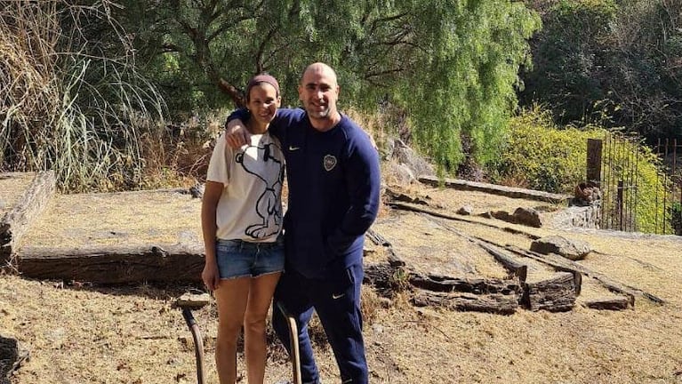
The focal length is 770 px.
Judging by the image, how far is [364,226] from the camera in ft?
9.19

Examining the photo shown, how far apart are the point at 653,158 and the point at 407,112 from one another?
8014 millimetres

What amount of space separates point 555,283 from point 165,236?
273 cm

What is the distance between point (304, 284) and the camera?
2969 mm

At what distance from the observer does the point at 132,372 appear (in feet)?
12.6

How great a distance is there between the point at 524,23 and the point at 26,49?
199 inches

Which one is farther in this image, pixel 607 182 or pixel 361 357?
pixel 607 182

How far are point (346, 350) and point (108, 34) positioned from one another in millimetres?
6112

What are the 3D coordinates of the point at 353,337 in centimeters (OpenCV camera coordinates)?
(5, 57, 301)

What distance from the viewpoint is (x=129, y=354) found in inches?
158

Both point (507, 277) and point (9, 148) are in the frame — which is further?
point (9, 148)

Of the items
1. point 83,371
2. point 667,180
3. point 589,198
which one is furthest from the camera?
point 667,180

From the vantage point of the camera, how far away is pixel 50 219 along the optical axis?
551 centimetres

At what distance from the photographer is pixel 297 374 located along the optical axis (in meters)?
2.88

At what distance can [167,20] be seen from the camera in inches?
301

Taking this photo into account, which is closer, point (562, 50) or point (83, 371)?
point (83, 371)

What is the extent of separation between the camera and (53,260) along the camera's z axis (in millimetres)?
4629

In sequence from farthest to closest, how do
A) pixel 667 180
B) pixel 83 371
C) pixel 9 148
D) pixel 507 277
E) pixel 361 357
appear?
pixel 667 180
pixel 9 148
pixel 507 277
pixel 83 371
pixel 361 357

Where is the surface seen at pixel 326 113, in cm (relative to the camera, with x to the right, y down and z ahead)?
(-5, -28, 278)

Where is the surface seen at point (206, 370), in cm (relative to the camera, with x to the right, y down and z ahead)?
(-67, 89, 388)

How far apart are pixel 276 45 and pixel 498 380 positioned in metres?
4.60

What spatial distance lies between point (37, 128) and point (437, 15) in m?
3.84

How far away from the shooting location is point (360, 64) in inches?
308
